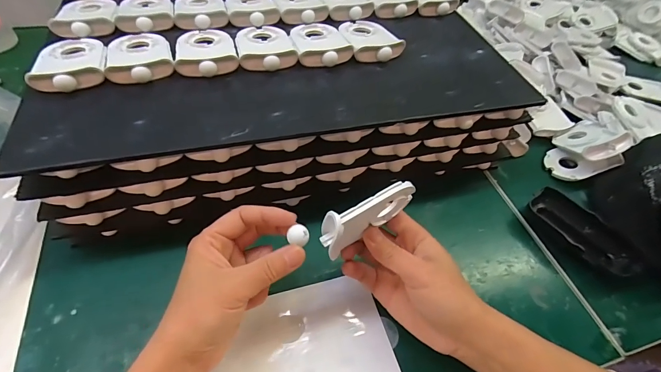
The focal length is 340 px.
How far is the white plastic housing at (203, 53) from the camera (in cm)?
34.9
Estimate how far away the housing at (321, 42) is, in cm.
37.2
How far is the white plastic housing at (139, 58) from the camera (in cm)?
33.7
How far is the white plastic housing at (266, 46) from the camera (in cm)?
36.2
